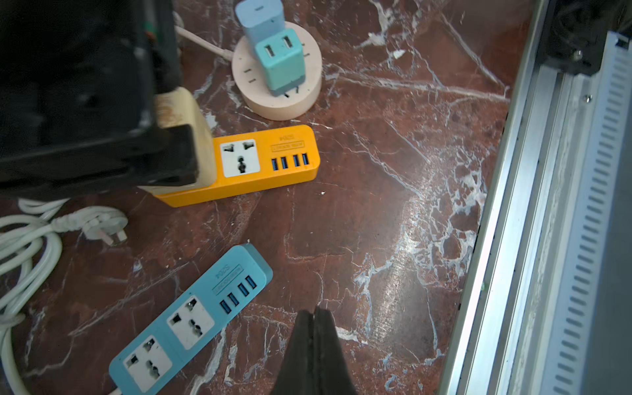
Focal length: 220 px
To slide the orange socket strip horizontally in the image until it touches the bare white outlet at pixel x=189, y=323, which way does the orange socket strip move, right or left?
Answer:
left
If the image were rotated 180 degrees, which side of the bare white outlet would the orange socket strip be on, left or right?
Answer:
left
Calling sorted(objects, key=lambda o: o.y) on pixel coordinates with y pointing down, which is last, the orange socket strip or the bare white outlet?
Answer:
the bare white outlet
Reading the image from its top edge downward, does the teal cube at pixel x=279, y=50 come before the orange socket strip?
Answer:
yes
